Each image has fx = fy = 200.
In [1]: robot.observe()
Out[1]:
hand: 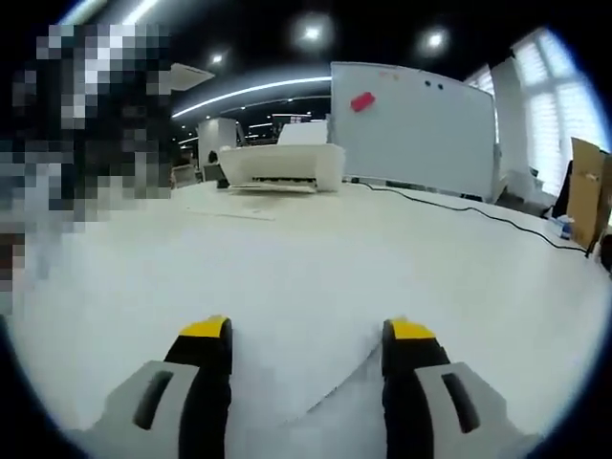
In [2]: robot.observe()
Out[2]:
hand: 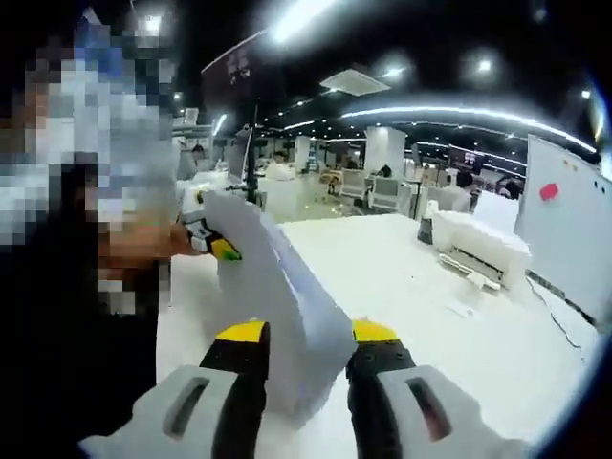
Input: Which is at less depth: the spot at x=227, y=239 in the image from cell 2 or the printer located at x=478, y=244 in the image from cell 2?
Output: The spot at x=227, y=239 in the image from cell 2
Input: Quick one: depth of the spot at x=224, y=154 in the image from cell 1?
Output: 626 millimetres
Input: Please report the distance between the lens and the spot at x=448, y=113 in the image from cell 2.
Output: 3146 millimetres
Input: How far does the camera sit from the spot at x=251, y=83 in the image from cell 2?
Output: 662 millimetres
